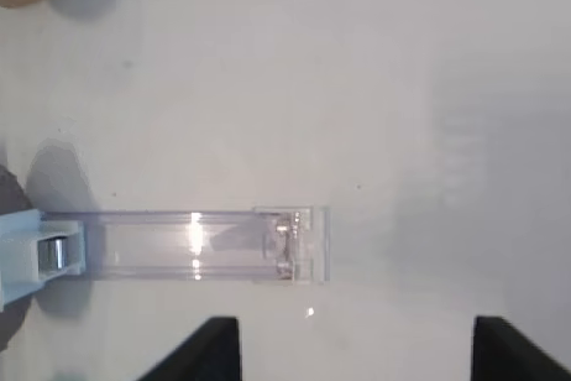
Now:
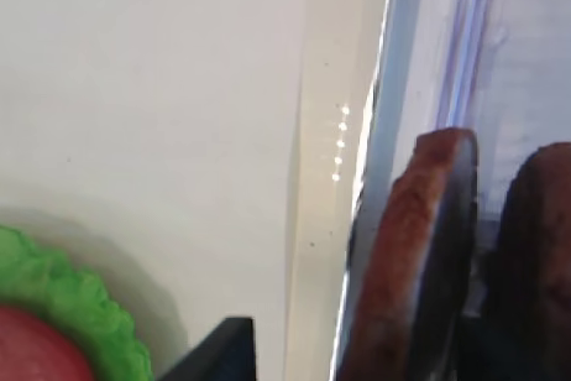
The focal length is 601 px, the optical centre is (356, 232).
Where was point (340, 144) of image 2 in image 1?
out of view
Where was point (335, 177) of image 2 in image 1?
out of view
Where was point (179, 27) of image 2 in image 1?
out of view
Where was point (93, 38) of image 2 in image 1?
out of view
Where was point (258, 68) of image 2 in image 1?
out of view
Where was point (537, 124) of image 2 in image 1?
[28, 142]
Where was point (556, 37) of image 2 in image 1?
[26, 84]
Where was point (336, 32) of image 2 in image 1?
out of view
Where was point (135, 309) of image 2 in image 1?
out of view
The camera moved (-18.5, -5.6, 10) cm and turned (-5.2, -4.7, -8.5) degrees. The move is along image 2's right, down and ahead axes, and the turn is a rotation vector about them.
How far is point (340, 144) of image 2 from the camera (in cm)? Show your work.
In image 1: out of view, so can't triangulate
Estimated depth ≈ 20.7 cm
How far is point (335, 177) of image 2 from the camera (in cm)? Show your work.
In image 1: out of view, so can't triangulate
Estimated depth ≈ 20.9 cm
